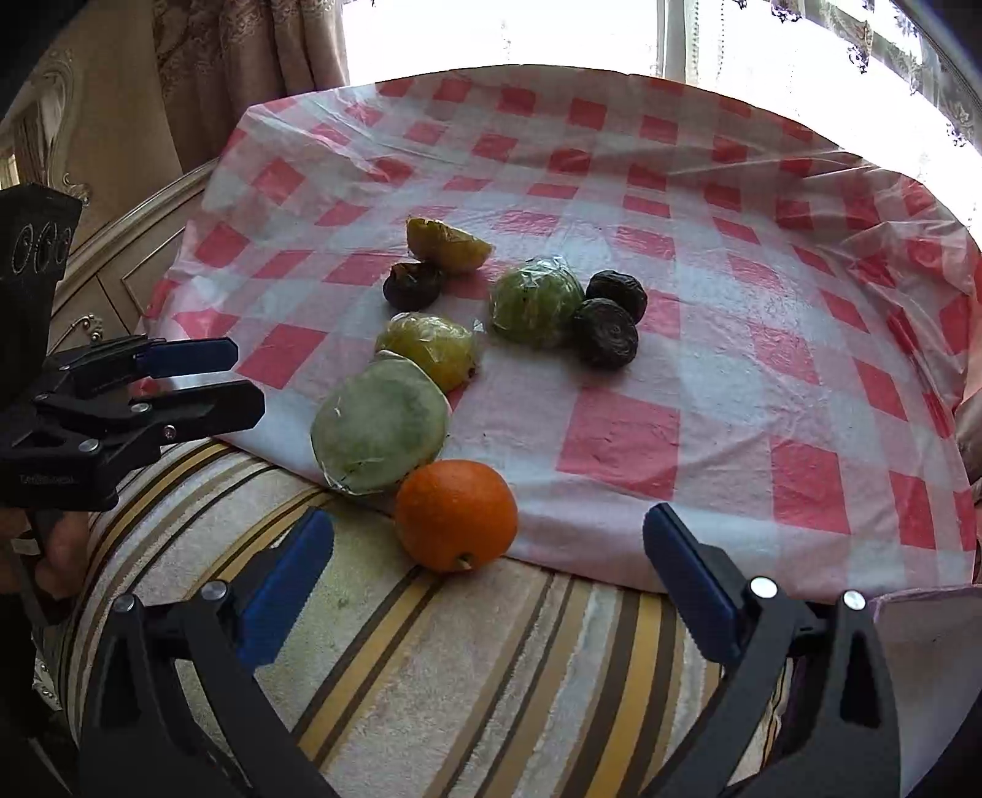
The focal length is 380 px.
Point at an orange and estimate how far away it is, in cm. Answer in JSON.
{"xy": [455, 515], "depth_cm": 11.9}
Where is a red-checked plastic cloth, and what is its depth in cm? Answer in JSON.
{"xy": [767, 380], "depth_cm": 19.2}
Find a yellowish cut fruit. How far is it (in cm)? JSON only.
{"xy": [448, 242], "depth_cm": 23.3}
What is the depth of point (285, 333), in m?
0.251
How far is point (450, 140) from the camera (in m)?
0.470
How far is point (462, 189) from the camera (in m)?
0.415
